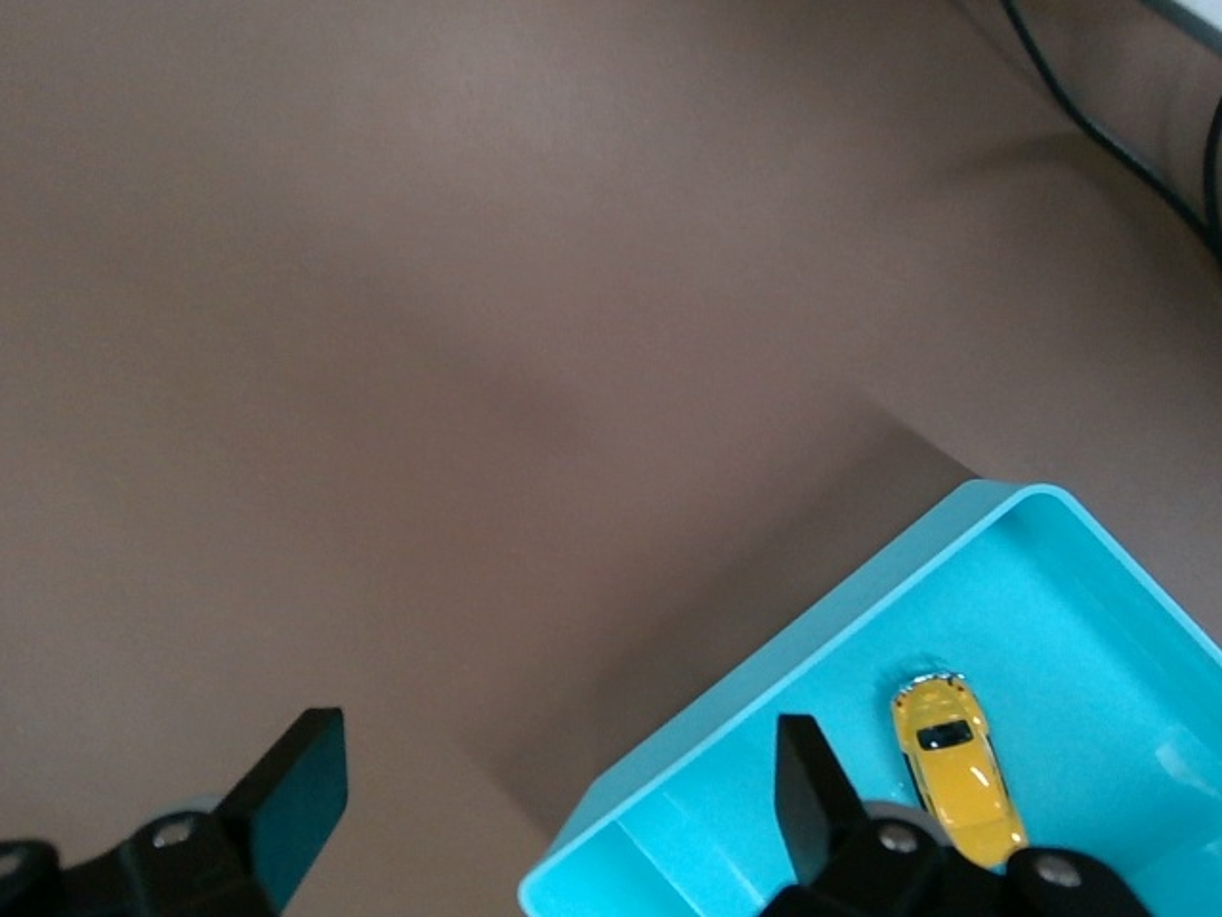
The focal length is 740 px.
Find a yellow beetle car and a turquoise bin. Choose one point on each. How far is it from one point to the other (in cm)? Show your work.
Yellow beetle car: pixel (936, 711), depth ~ 38.6 cm
Turquoise bin: pixel (1007, 591), depth ~ 39.4 cm
Gap in the image plane ~ 7.4 cm
Depth gap = 39.4 - 38.6 = 0.8 cm
Straight-line distance = sqrt(gap in the image plane**2 + depth gap**2) = sqrt(7.4**2 + 0.8**2) = 7.4 cm
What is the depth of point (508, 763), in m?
0.469
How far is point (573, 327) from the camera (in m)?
0.425
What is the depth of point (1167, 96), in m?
0.349
